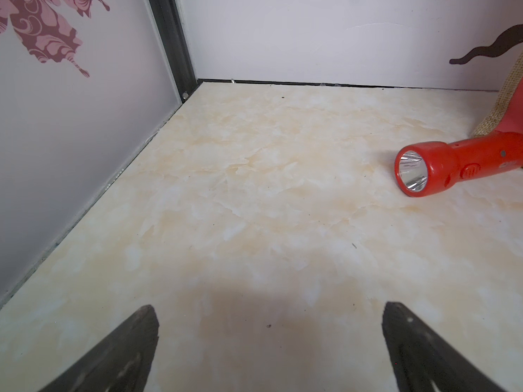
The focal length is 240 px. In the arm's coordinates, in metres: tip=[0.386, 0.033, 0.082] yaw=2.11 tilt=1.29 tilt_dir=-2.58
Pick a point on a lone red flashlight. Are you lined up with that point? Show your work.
Lone red flashlight: at (465, 163)
Going straight down, the gripper lands at: (275, 363)
Gap right in the picture ≈ 0.169 m
Gap up in the picture ≈ 0.127 m
Picture right, in the arm's axes = (cos(yaw), sin(yaw)) = (cos(2.11), sin(2.11)) = (-0.513, 0.858)
Picture up, in the arm's axes = (-sin(yaw), cos(yaw)) = (-0.858, -0.513)
Move = gap right × picture right + gap up × picture up = 0.169 × (-0.513, 0.858) + 0.127 × (-0.858, -0.513) = (-0.196, 0.080) m
Target = tip + move = (0.386, 0.033) + (-0.196, 0.080) = (0.190, 0.113) m
Length of the move = √((-0.196)² + 0.080²) = 0.212 m
Lined up (within 0.02 m)? 0.212 ≥ 0.02, so no
